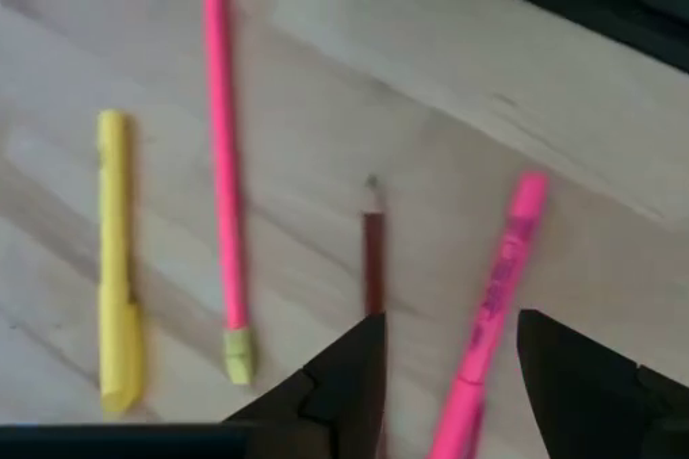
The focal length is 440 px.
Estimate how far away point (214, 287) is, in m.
0.173
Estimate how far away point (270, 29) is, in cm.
15.6
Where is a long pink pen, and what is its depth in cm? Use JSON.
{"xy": [238, 344], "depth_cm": 17.0}
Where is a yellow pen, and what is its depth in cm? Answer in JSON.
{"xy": [122, 356], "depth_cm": 18.4}
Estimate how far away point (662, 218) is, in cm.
12.8
